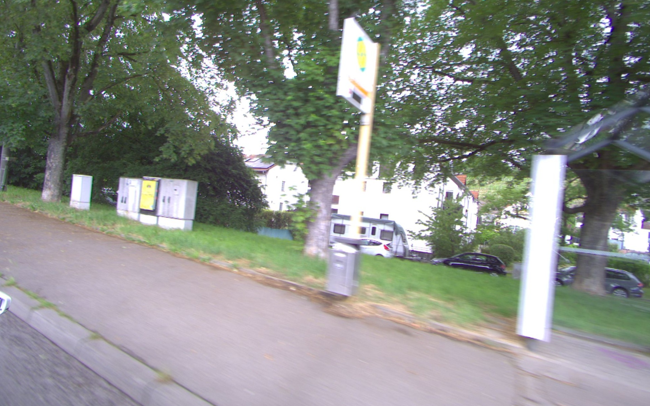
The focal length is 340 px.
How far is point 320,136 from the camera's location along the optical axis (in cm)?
678

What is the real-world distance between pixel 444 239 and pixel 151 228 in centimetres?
1874

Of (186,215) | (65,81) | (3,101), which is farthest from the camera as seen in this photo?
(65,81)

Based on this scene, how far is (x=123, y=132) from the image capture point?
17.1 metres

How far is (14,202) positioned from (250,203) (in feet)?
30.7

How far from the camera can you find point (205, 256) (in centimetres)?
655

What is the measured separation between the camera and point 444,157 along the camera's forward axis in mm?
15149

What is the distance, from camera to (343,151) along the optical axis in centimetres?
714

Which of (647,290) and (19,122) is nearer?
(19,122)

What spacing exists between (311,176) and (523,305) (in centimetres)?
450

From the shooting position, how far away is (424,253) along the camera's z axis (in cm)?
2392

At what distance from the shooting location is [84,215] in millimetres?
9599

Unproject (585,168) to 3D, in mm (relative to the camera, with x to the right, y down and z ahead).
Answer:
(7970, -1013, 10276)

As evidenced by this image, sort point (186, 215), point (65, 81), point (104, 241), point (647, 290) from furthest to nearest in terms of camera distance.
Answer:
point (647, 290) > point (65, 81) > point (186, 215) > point (104, 241)

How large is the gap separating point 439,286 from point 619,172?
7615 mm

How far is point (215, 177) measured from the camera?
16774 mm

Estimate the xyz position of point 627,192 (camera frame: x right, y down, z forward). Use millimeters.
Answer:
(8111, -267, 9011)

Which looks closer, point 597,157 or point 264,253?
point 264,253

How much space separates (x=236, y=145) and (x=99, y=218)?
9775mm

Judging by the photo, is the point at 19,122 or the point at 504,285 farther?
the point at 19,122

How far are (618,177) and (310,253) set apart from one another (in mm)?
9173

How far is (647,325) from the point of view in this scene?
216 inches

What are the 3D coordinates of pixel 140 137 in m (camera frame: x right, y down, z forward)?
(-9.46, -3.24, 17.35)
